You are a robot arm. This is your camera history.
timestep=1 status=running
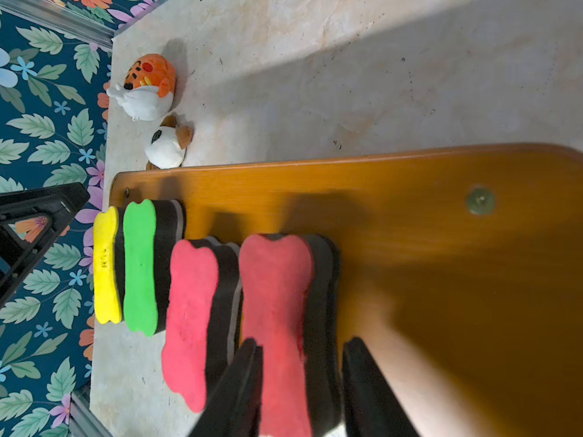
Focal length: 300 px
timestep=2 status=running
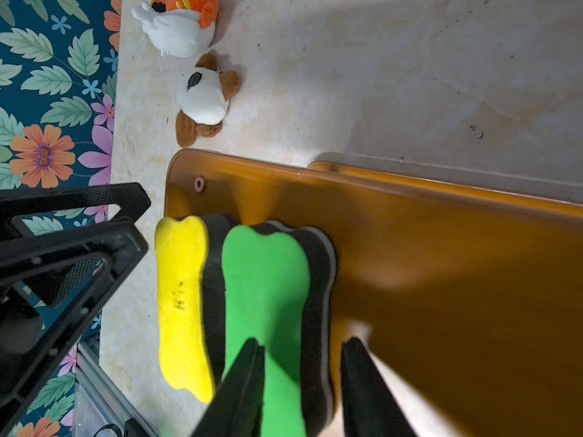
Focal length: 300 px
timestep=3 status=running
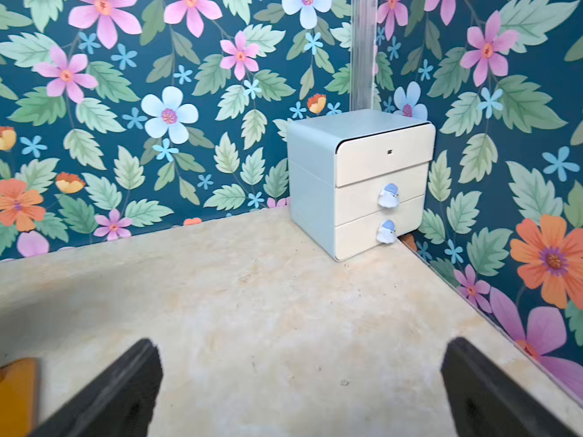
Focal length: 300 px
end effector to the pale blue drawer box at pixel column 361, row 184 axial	0.287 m
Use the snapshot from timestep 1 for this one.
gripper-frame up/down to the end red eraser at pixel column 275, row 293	0.006 m up
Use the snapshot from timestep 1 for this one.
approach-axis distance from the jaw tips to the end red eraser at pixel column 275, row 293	0.018 m
